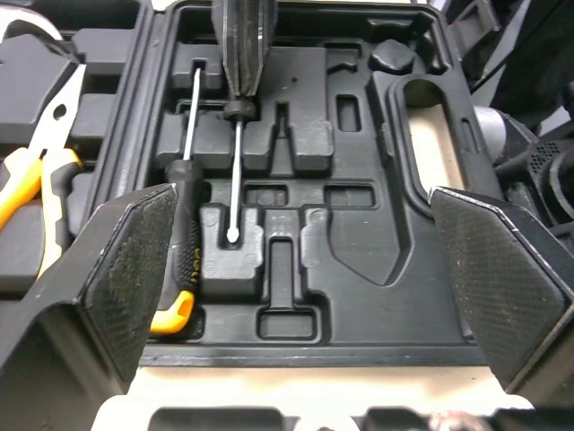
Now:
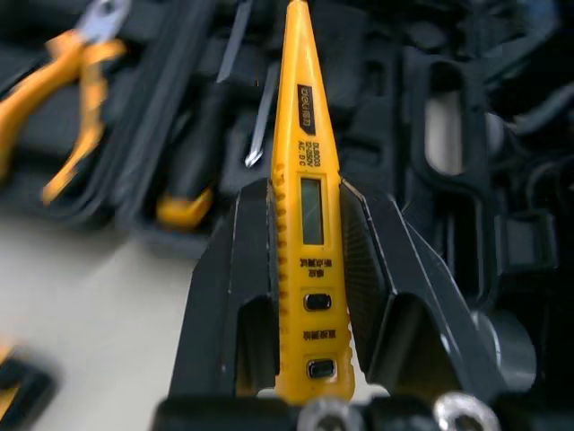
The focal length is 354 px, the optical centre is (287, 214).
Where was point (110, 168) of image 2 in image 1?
hidden
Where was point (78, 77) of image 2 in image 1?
[40, 189]
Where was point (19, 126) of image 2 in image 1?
out of view
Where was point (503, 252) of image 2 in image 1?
hidden
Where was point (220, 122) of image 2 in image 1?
[190, 204]
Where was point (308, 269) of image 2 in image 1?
out of view
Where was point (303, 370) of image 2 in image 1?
out of view
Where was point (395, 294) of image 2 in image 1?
on the gripper
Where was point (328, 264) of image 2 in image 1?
out of view
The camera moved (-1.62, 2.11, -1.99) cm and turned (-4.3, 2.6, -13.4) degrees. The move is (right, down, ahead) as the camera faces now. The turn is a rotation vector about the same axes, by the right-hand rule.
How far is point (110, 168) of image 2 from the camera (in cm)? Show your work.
Match in image 1: hidden, so can't triangulate
Depth by eye ≈ 17.5 cm
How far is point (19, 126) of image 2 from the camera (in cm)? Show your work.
Match in image 1: out of view, so can't triangulate
Depth by eye ≈ 18.3 cm
